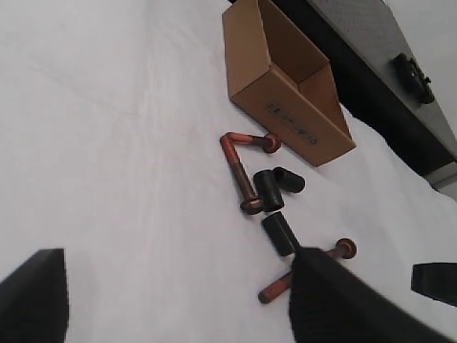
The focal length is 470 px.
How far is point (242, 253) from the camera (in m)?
0.36
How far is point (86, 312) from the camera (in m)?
0.24
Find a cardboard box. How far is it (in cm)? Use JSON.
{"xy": [282, 51], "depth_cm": 59.7}
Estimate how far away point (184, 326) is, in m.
0.28
